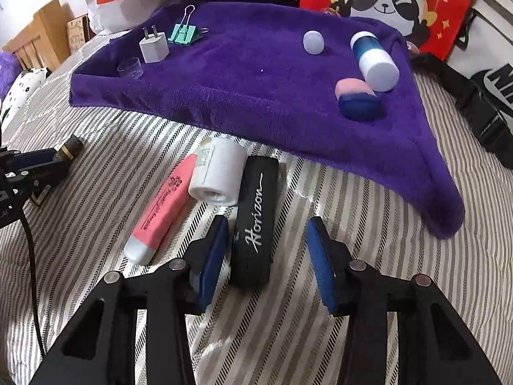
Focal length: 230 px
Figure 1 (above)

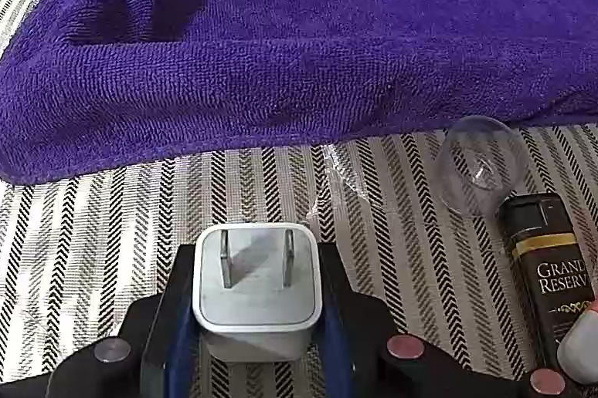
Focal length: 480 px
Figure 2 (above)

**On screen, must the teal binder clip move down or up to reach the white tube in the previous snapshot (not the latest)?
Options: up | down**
down

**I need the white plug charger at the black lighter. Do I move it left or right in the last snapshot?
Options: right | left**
right

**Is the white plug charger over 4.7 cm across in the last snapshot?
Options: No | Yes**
No

